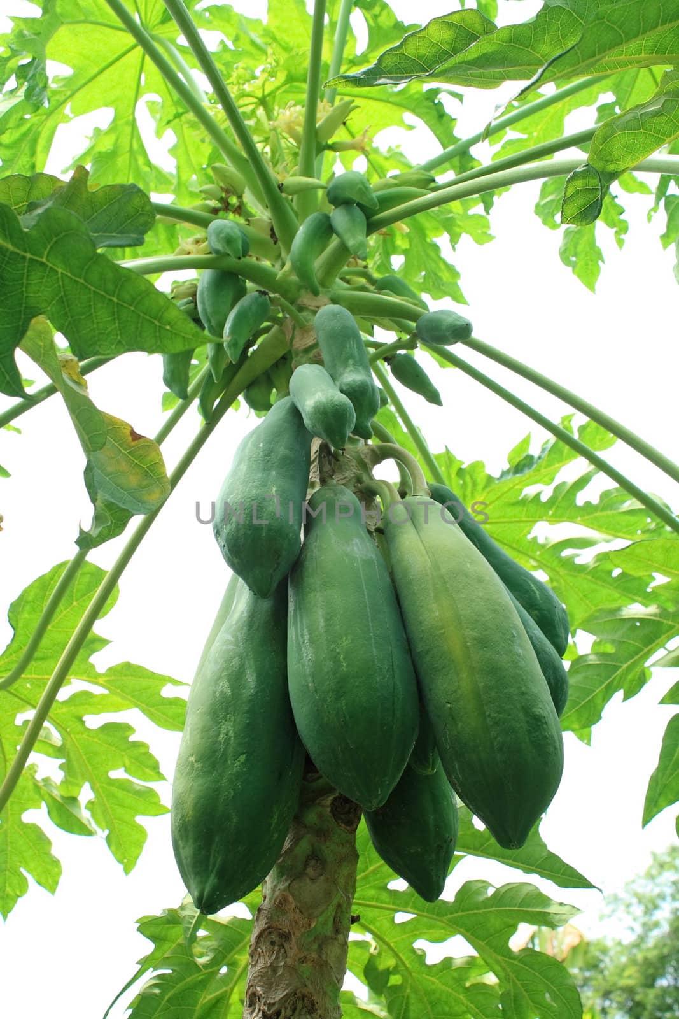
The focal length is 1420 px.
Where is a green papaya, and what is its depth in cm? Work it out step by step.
Pixel: (475, 674)
Edge pixels: (413, 497), (526, 835)
Size in pixels = sqrt((526 - 413)^2 + (835 - 497)^2) = 356 px
Actual size: about 27.9 cm
Distance = focal length * actual size / size in pixels = 1420 * 27.9 / 356 = 111.3 cm
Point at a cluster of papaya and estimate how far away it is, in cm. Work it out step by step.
Pixel: (356, 621)
Edge pixels: (335, 178), (427, 897)
Size in pixels = sqrt((427 - 335)^2 + (897 - 178)^2) = 725 px
Actual size: about 58.9 cm
Distance = focal length * actual size / size in pixels = 1420 * 58.9 / 725 = 115.4 cm
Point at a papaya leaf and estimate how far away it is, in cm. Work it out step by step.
Pixel: (103, 446)
Edge pixels: (34, 319), (139, 513)
Size in pixels = sqrt((139 - 34)^2 + (513 - 319)^2) = 221 px
Actual size: about 19.0 cm
Distance = focal length * actual size / size in pixels = 1420 * 19.0 / 221 = 122.1 cm
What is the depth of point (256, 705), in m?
1.14
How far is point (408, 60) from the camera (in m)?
1.12
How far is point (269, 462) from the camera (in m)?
1.23
